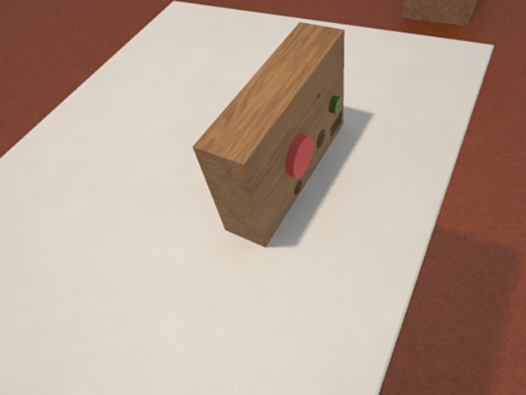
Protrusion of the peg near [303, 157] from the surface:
9 millimeters
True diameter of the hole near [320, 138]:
23 millimeters
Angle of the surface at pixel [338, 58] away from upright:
0°
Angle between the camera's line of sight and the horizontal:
52°
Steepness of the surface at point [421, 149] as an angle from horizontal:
0°
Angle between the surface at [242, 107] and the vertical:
90°
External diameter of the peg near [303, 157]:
43 millimeters
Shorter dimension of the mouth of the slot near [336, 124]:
18 millimeters
